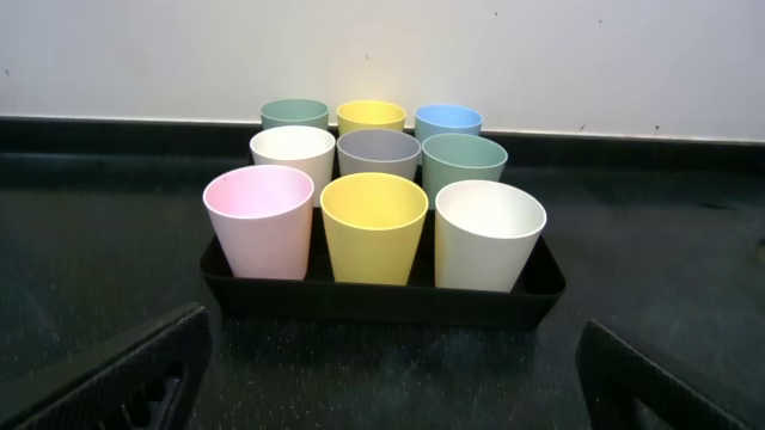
Operator: How much distance separates the camera from the yellow cup at (373, 202)?
[A] 30.4 cm
[B] 18.0 cm
Robot: A
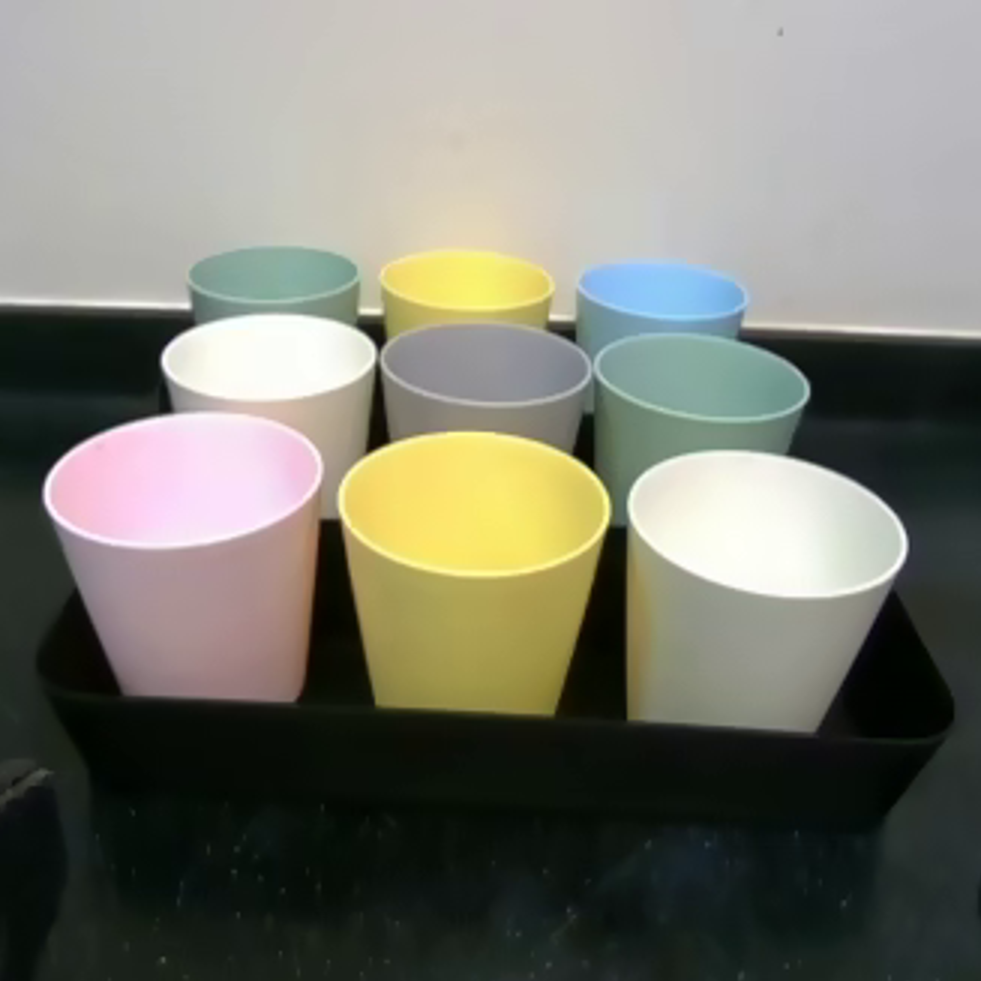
Operator: How much distance separates the camera from the yellow cup at (472, 505)?
[A] 30.3 cm
[B] 20.1 cm
Robot: A
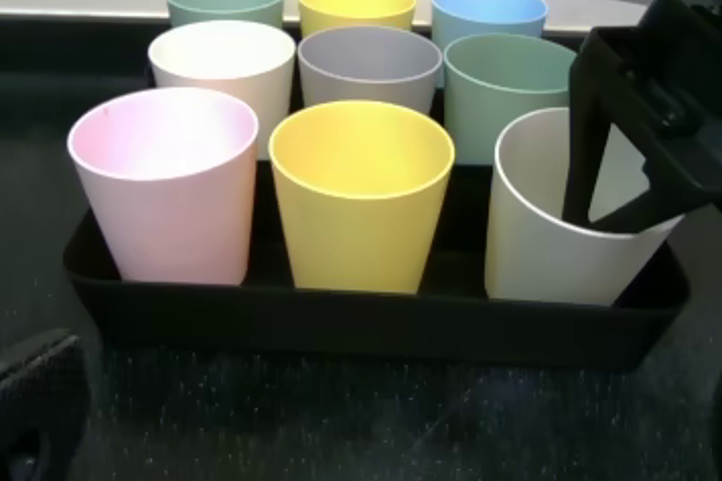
Operator: How much distance separates the camera from the black tray at (260, 315)?
[A] 7.7 cm
[B] 14.5 cm
[C] 27.4 cm
Robot: C
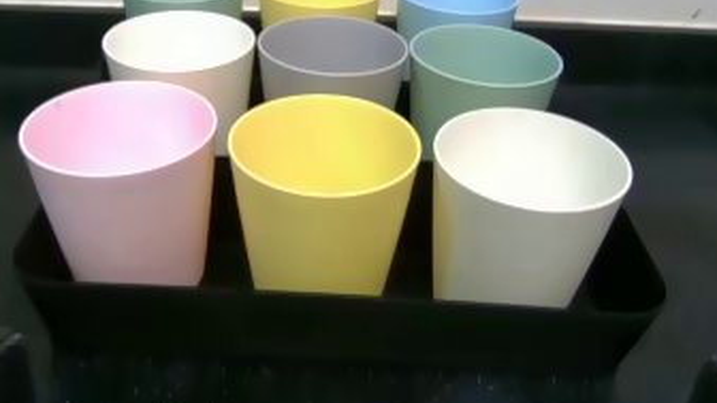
Operator: How much distance separates the camera from the black tray at (218, 318)?
[A] 6.0 cm
[B] 12.9 cm
[C] 27.5 cm
[D] 2.8 cm
Robot: C
